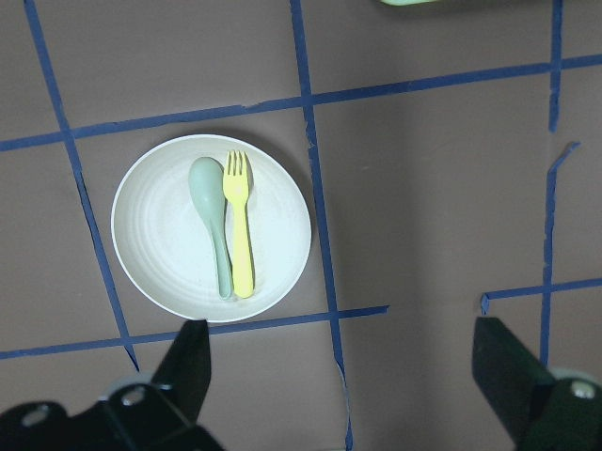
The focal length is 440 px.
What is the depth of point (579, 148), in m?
0.445
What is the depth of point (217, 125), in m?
0.435
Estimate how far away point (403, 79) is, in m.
0.423
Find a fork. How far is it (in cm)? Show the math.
Position in the image: (235, 174)
Opposite edges: (234, 151), (241, 297)
Span in the image = √((241 − 234)² + (297 − 151)²) = 146 px
Physical span ≈ 15.4 cm
Depth = focal length × physical span / span in the image = 440 × 15.4 / 146 = 46.4 cm
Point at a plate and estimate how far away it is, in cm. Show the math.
Position in the image: (162, 243)
Opposite edges: (140, 158), (280, 298)
Span in the image = √((280 − 140)² + (298 − 158)²) = 198 px
Physical span ≈ 20.0 cm
Depth = focal length × physical span / span in the image = 440 × 20.0 / 198 = 44.4 cm
